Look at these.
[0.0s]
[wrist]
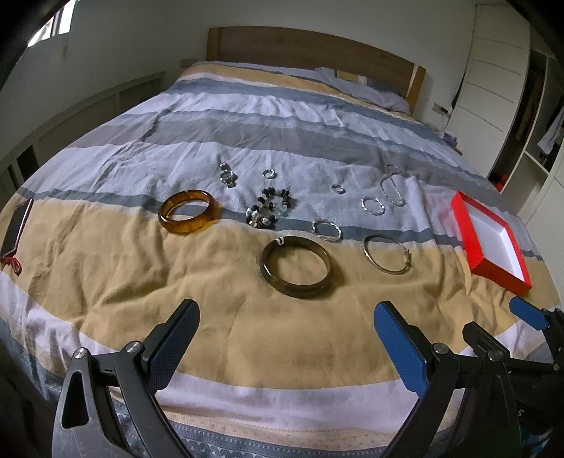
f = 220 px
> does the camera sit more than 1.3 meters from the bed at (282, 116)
No.
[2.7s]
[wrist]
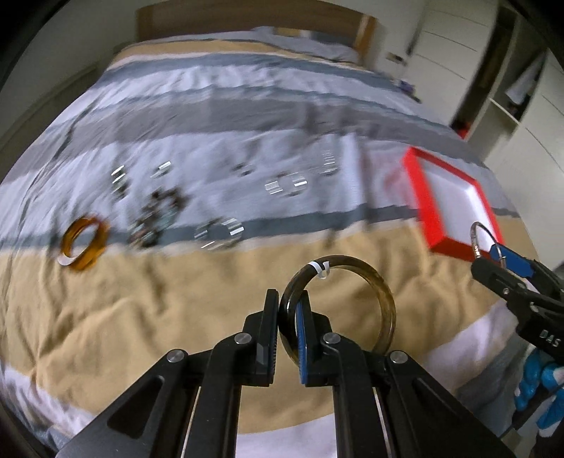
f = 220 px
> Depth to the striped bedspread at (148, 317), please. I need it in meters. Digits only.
0.148
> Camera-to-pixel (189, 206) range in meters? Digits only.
0.224
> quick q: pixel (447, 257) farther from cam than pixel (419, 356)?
Yes.
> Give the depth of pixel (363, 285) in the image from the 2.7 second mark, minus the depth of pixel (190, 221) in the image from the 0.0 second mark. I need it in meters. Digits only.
-0.036
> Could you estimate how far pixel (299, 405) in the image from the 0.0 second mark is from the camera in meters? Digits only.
0.128
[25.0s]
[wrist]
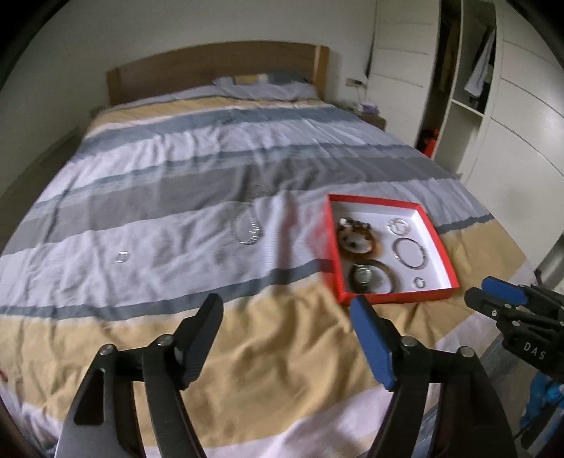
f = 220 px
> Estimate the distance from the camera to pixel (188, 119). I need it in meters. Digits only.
0.886
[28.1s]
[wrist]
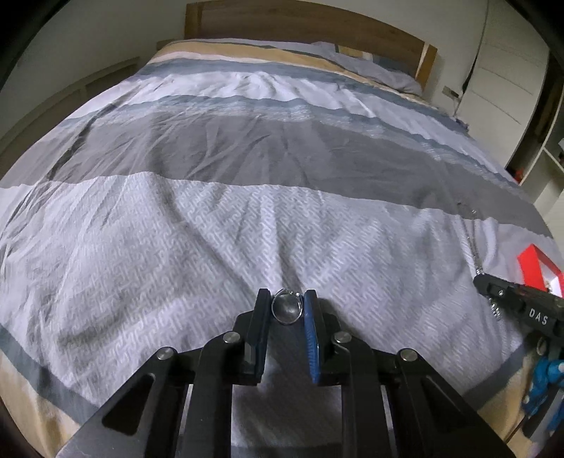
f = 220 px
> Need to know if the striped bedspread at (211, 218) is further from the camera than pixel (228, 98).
No.
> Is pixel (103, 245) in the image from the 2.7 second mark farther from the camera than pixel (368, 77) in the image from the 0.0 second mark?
No.
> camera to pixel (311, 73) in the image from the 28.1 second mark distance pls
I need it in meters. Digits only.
0.641
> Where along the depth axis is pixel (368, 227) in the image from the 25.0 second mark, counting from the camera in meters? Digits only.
0.362
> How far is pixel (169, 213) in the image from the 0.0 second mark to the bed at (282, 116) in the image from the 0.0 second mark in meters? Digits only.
0.482
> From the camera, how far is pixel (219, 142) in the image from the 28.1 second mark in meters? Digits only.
0.213
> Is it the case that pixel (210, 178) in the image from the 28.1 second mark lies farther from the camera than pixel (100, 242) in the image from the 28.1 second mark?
Yes.
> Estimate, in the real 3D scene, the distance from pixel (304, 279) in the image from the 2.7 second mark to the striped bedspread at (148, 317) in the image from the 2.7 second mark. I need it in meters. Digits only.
0.138
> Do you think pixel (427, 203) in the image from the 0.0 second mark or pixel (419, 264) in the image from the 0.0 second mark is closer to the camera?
pixel (419, 264) in the image from the 0.0 second mark
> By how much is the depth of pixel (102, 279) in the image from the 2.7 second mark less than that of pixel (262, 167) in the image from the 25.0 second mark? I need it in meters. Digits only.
0.362
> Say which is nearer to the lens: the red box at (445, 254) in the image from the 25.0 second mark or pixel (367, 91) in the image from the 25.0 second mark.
red box at (445, 254) in the image from the 25.0 second mark
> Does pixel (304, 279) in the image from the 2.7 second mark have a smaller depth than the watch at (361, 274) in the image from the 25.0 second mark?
Yes.
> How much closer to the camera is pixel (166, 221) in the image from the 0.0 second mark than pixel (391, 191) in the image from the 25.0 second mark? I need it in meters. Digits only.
0.245
